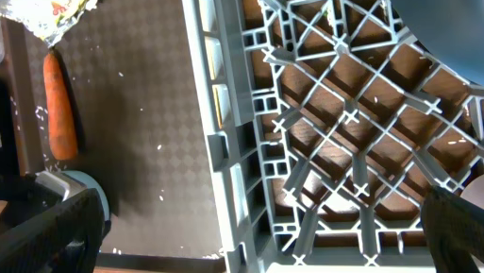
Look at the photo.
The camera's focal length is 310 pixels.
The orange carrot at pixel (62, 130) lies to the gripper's left.
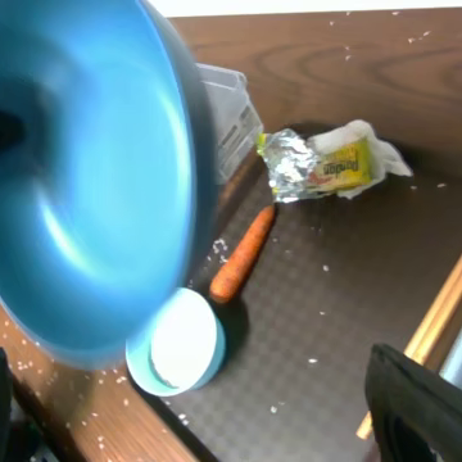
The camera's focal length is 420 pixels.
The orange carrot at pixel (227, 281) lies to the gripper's right.
